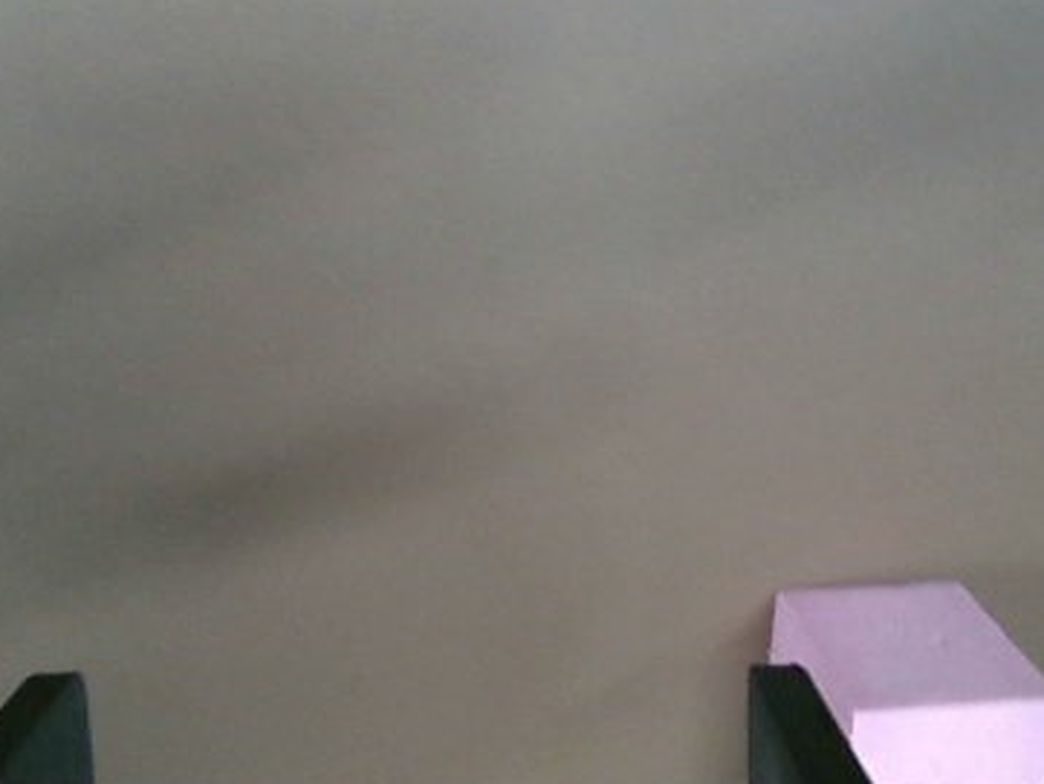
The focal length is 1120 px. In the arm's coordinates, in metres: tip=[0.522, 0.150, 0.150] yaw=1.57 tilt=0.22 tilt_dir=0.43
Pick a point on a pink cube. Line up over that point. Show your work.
Pink cube: at (947, 716)
Going straight down, the gripper lands at: (397, 315)
Gap right in the image ≈ 0.145 m
Gap up in the image ≈ -0.106 m
Image right, in the arm's axes = (cos(yaw), sin(yaw)) = (cos(1.57), sin(1.57)) = (0.001, 1.000)
Image up, in the arm's axes = (-sin(yaw), cos(yaw)) = (-1.000, 0.001)
Move = gap right × image right + gap up × image up = 0.145 × (0.001, 1.000) + (-0.106) × (-1.000, 0.001) = (0.106, 0.145) m
Target = tip + move = (0.522, 0.150) + (0.106, 0.145) = (0.628, 0.295) m
Distance to move = √(0.106² + 0.145²) = 0.180 m
Lined up already (within 0.02 m)? 0.180 ≥ 0.02, so no
